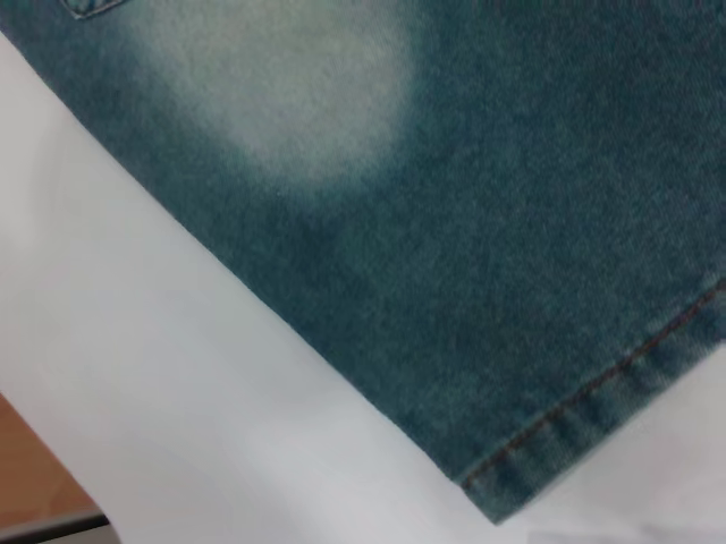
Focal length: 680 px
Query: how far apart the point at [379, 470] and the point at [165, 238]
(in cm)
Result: 12.9 centimetres
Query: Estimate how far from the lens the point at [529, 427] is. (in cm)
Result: 22.0 centimetres
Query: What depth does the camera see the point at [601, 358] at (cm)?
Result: 21.4 centimetres
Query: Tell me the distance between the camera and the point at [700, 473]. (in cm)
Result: 20.1 centimetres
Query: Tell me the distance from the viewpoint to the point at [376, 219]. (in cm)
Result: 25.0 centimetres
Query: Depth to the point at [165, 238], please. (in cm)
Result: 28.4 centimetres
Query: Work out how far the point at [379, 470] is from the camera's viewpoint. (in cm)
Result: 23.7 centimetres
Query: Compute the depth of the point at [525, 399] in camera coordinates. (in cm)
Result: 22.1 centimetres
